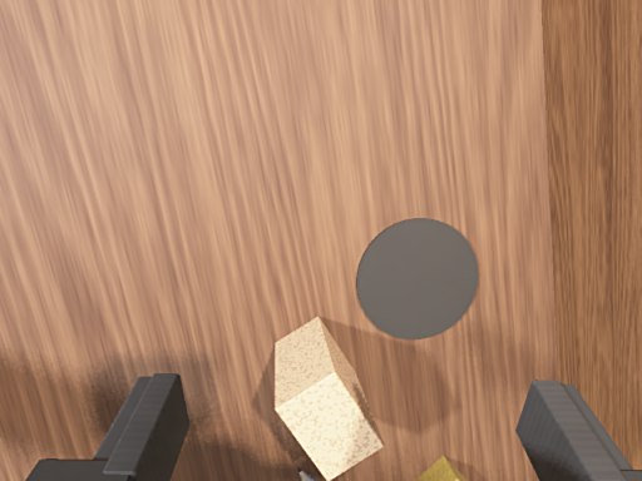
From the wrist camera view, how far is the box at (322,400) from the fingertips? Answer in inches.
I estimate 4.9in.
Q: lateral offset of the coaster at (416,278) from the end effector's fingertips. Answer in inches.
Close to 2.6in right.
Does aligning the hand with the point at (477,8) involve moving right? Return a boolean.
true
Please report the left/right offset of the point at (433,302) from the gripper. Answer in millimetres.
My estimate is 81mm right.
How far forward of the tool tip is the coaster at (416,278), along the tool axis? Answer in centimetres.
About 19.5cm.
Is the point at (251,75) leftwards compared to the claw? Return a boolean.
true
